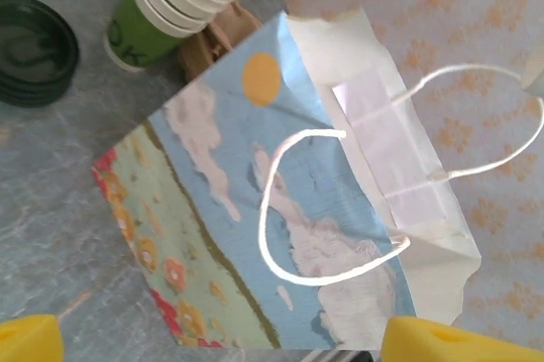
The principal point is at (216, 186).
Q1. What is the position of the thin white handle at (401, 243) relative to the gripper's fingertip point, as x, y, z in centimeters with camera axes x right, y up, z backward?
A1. 9.8, 0.4, -11.9

